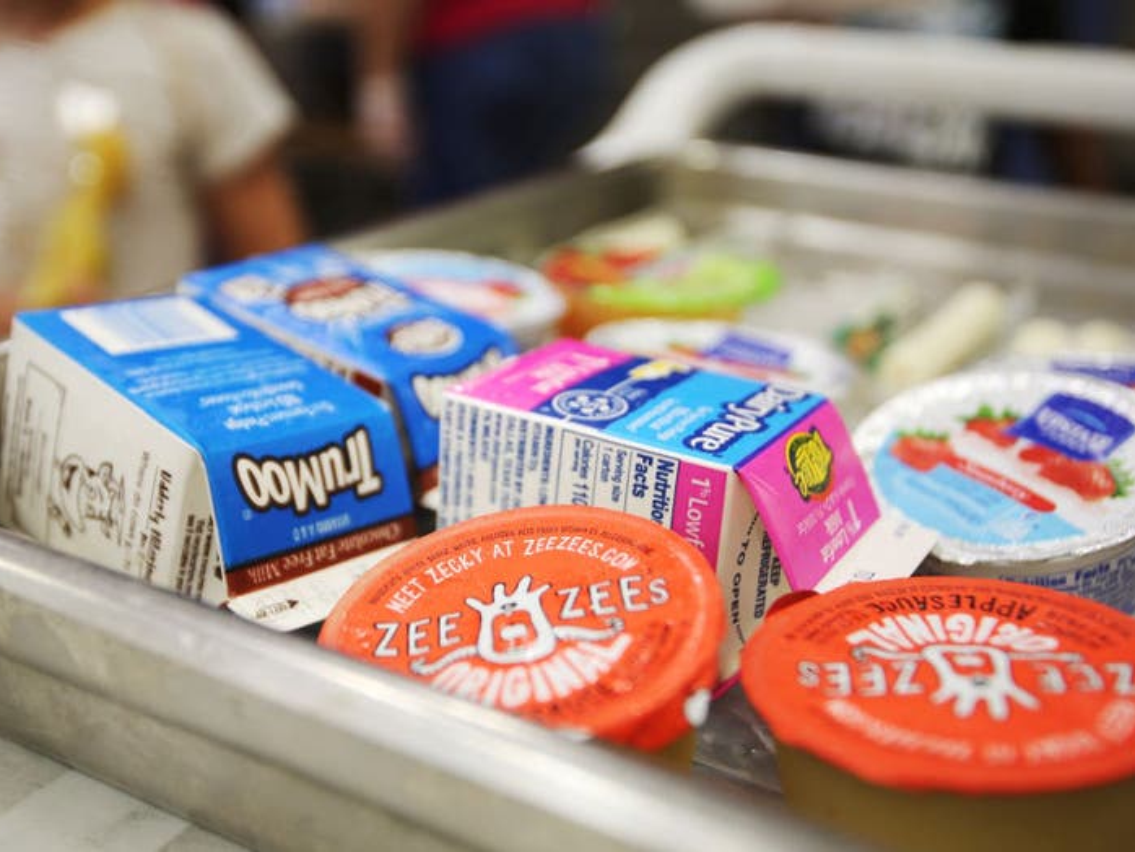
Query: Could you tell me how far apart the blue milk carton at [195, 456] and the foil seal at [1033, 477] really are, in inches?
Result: 7.1 in
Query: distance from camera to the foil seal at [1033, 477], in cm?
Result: 43.4 cm
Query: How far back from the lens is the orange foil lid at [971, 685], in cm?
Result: 34.1 cm
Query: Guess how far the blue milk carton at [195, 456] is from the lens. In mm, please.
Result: 391 mm
